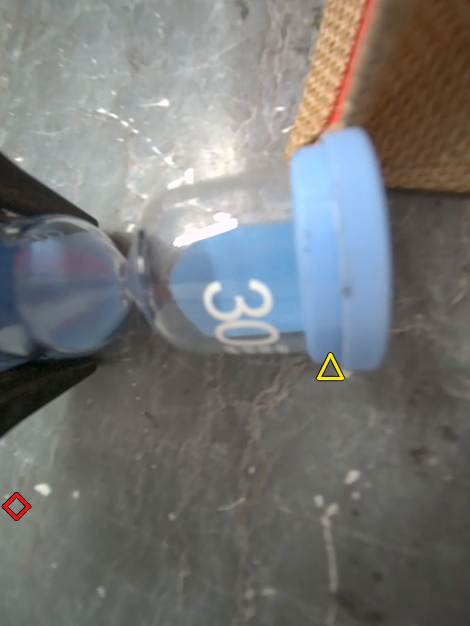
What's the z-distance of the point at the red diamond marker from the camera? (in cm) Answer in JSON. {"value_cm": 10.6}
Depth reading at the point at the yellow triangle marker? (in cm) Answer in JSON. {"value_cm": 7.3}
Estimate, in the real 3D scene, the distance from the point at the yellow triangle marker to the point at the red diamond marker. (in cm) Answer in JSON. {"value_cm": 12.5}
